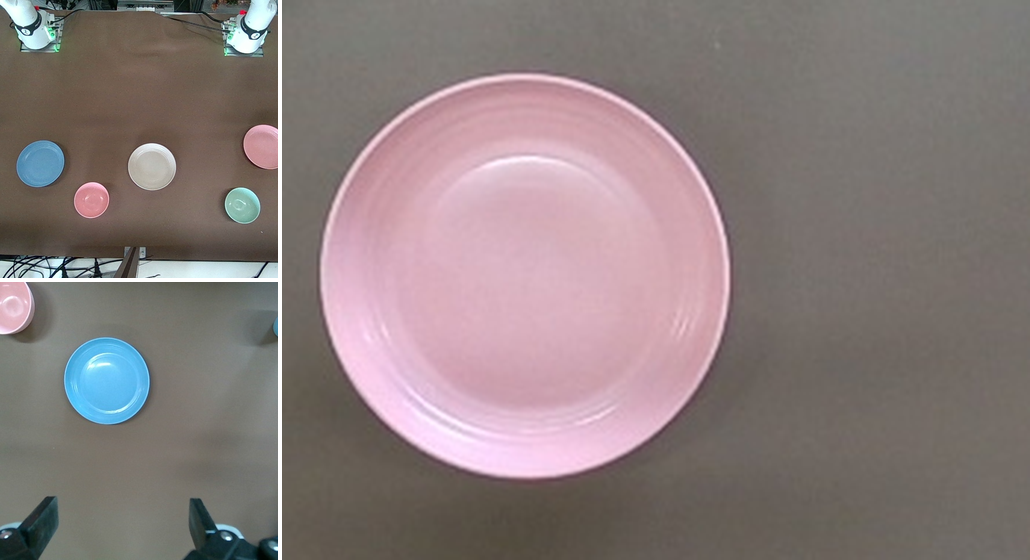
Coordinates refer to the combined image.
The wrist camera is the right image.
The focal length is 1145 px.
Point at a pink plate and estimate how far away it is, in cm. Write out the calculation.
Pixel: (522, 275)
Endpoints: (322, 276), (730, 276)
Apparent size = 730 - 322 = 408 px
Actual size ≈ 19.8 cm
Depth = focal length * actual size / apparent size = 1145 * 19.8 / 408 = 55.6 cm
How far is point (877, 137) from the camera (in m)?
0.566
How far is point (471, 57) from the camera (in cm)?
56.2
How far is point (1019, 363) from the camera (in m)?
0.581
